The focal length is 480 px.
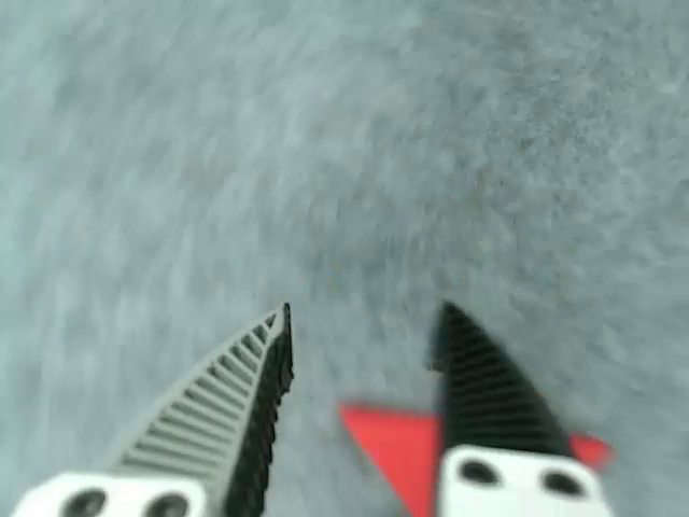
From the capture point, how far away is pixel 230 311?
153 mm

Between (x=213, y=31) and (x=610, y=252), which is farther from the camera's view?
(x=610, y=252)

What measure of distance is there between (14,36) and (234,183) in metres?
0.07

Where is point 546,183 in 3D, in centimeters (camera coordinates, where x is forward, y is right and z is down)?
(16.3, 6.8, -2.6)

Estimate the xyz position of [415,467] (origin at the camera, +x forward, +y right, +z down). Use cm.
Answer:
(15.3, 2.3, 6.5)

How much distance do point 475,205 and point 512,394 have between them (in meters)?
0.08

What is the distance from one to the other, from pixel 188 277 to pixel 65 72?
70mm

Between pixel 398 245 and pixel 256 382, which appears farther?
pixel 398 245

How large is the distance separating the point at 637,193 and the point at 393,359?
0.10 m

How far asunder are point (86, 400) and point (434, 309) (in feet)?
0.37

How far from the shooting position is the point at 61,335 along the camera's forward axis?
0.14m

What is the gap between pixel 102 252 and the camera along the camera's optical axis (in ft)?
0.47

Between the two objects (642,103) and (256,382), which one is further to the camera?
(642,103)

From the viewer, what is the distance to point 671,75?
165mm

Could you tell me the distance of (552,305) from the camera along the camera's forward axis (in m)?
0.17

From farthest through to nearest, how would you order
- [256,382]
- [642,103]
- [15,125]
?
[642,103]
[15,125]
[256,382]

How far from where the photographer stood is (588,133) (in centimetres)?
16.4

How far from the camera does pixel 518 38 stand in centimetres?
15.9

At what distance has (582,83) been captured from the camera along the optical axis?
6.40 inches

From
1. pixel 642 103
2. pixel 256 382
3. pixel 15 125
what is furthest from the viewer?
pixel 642 103

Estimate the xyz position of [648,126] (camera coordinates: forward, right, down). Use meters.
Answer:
(0.166, 0.104, -0.046)

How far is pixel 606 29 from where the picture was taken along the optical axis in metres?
0.16

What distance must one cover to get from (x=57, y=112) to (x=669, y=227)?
0.20 meters
